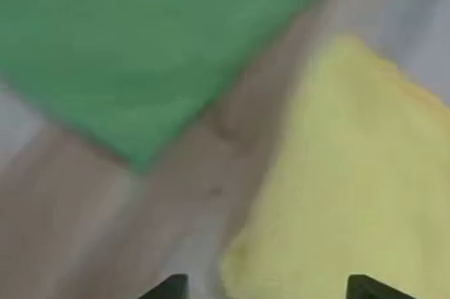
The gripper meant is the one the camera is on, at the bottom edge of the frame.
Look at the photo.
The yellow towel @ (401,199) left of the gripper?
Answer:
no
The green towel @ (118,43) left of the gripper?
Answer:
yes
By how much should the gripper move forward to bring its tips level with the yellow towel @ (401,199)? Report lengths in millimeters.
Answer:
116 mm ahead.
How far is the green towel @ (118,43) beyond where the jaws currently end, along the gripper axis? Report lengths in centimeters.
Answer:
11.8 cm ahead.
